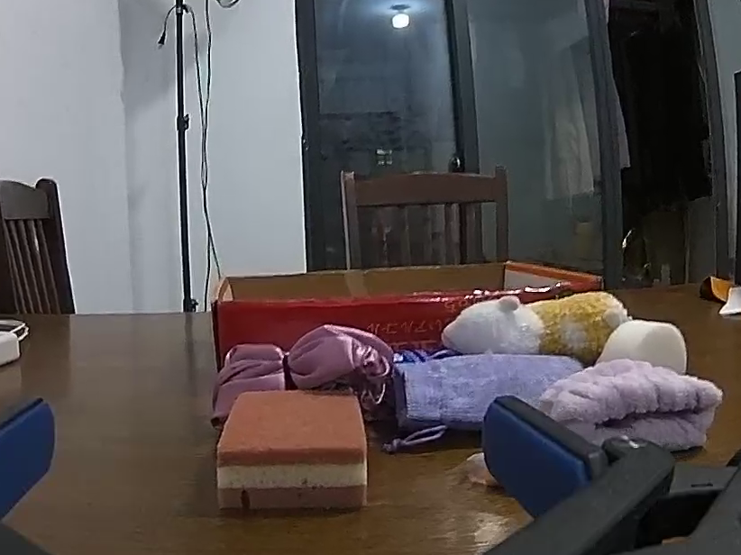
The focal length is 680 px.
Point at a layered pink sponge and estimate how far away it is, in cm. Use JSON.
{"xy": [294, 450], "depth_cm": 29.6}
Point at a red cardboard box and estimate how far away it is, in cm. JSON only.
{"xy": [400, 308], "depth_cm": 51.3}
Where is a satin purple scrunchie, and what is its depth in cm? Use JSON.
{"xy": [319, 362], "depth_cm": 39.0}
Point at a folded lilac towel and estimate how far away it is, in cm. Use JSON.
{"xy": [639, 403], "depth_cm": 30.3}
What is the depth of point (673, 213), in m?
2.622
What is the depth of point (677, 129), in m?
2.517
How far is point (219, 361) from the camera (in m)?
0.510
